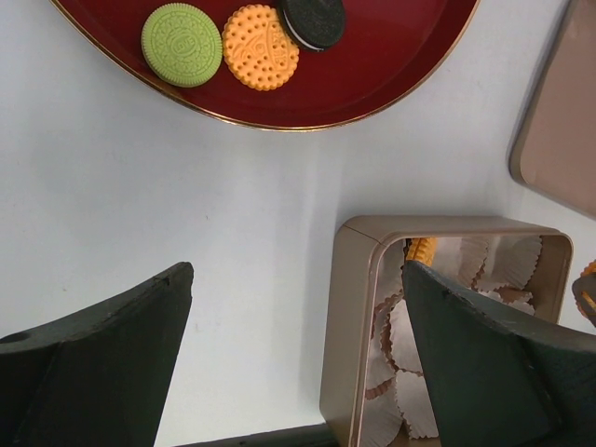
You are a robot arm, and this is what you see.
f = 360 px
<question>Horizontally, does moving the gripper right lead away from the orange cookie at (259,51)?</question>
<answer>Yes</answer>
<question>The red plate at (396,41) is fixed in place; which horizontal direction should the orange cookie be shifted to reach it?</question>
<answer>Right</answer>
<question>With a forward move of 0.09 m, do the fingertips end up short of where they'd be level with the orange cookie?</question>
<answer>Yes</answer>
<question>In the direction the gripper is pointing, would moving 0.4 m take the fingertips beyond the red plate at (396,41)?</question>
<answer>Yes</answer>
